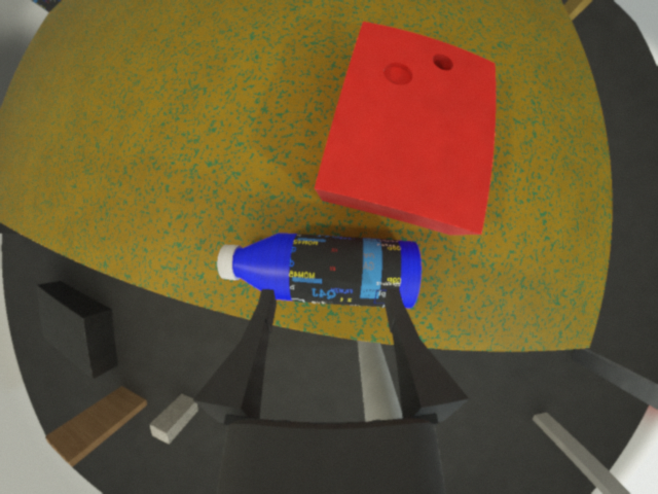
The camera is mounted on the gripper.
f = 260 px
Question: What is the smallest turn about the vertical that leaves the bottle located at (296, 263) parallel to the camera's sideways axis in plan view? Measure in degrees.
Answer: Around 3°

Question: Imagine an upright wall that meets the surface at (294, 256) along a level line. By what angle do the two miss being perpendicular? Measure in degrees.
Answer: Around 24°

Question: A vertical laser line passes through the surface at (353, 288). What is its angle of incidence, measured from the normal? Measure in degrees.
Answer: Around 20°

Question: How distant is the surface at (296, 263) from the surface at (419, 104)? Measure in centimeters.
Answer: Around 15.1 centimetres

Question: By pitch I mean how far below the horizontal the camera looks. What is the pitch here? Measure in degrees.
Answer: Around 86°

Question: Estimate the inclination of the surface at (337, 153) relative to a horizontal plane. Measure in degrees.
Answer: Around 0°

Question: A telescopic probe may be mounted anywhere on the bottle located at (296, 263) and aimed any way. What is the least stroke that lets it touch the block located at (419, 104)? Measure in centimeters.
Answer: Around 1.6 centimetres

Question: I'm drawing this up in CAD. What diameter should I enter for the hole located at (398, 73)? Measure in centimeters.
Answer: Around 2.4 centimetres

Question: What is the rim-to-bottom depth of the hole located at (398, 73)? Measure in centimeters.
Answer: Around 0.7 centimetres

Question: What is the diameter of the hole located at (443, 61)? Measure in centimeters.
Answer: Around 1.9 centimetres

